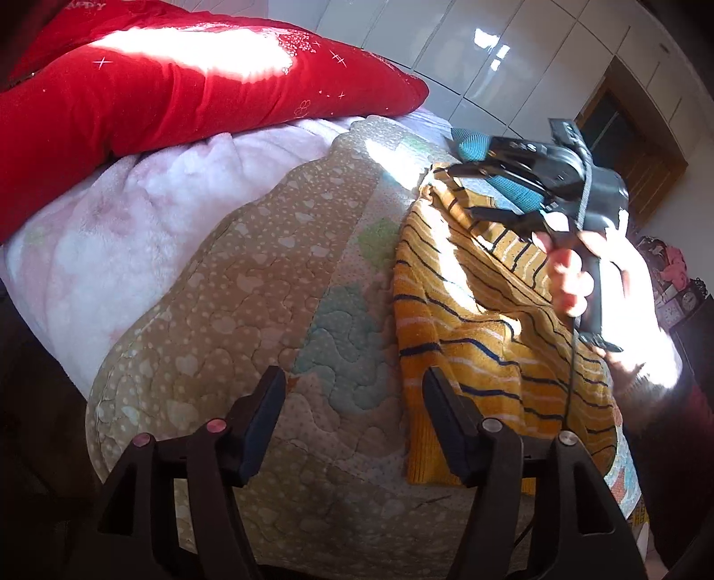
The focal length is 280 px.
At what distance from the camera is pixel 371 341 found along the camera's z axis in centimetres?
17.9

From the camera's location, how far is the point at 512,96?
53.63 inches

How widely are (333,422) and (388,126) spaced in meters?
0.627

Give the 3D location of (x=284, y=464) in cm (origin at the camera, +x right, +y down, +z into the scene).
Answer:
(-3.4, 8.2, 11.5)

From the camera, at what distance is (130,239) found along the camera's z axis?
0.483 ft

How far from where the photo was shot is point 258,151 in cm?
29.1

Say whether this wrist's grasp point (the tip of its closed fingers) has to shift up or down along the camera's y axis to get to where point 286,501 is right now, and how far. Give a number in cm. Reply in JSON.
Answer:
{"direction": "down", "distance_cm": 6.7}

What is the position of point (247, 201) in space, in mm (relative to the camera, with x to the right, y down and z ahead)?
(-96, -88, 225)

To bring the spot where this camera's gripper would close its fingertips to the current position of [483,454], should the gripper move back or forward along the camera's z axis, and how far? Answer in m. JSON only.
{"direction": "back", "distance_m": 0.065}

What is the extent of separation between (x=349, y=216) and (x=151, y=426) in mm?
243

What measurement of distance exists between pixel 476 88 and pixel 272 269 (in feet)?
7.155

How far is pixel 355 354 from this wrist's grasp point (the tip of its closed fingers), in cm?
3.6

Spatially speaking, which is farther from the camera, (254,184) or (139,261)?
(254,184)

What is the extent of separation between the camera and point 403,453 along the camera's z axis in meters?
0.139

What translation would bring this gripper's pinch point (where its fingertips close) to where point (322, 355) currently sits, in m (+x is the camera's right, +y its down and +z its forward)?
(-0.018, -0.002, 0.025)

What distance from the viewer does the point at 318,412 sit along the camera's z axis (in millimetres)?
135

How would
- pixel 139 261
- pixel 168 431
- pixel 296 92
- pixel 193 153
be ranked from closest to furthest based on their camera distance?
1. pixel 168 431
2. pixel 139 261
3. pixel 193 153
4. pixel 296 92

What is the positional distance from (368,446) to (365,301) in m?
0.103

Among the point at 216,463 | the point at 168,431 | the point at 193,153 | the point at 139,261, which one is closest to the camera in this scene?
the point at 216,463

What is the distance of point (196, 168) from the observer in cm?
23.5

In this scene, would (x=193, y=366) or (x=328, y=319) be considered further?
(x=328, y=319)

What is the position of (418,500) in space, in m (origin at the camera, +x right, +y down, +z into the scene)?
(0.038, 0.120, 0.128)

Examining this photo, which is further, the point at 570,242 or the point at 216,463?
the point at 570,242

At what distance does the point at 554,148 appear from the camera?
5.97 inches

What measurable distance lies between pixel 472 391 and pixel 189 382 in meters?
0.179

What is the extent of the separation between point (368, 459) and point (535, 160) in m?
0.242

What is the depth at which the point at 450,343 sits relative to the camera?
0.199 meters
